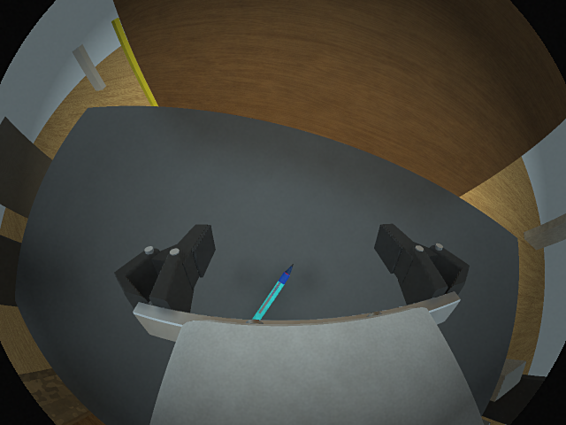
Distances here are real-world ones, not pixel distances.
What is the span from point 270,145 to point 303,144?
0.050m

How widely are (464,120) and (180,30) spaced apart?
0.834 metres

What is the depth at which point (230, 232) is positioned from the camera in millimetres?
225

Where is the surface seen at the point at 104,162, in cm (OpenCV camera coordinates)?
(-34.0, -9.5, 24.9)

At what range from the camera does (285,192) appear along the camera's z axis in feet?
0.809

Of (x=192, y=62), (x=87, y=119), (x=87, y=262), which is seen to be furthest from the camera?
(x=192, y=62)

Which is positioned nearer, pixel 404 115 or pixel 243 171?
pixel 243 171

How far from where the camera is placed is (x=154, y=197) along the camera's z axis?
23.3cm

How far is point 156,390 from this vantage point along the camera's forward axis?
141 mm

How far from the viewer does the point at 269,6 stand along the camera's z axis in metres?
0.251

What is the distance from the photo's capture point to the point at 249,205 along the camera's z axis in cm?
23.8

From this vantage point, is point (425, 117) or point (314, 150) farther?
point (425, 117)

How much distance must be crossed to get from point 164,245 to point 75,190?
0.282 metres

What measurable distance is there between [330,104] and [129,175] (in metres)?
0.523

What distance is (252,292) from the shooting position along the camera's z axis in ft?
0.668

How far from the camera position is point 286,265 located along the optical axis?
216mm

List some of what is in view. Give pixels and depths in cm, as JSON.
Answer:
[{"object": "pen", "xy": [272, 294], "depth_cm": 19.7}]

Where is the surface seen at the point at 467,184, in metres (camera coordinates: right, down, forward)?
(0.729, -0.110, 0.511)
